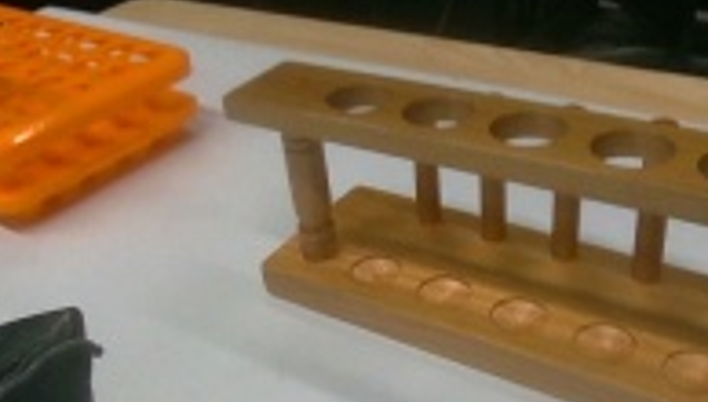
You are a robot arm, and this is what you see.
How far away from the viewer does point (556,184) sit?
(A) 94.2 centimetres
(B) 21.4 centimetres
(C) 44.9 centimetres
B
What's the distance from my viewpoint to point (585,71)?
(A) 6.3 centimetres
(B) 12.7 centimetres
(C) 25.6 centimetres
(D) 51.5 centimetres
D
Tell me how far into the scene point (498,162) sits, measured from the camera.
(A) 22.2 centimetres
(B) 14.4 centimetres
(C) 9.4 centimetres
A
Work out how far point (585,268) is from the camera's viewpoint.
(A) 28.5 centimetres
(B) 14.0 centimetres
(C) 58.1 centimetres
A
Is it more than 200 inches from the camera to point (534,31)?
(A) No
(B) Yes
A
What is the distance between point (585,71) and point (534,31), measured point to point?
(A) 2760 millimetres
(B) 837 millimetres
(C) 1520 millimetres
C
